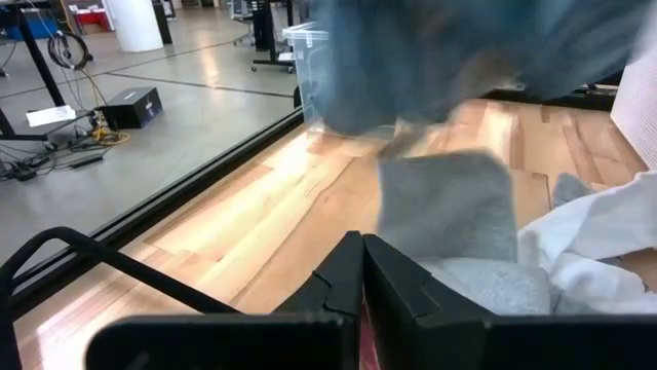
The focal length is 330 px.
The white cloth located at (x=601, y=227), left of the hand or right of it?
right
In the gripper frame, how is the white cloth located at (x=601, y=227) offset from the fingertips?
right: 21.4 centimetres / down: 6.9 centimetres / forward: 15.1 centimetres
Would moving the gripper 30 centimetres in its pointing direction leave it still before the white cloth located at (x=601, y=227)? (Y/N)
N
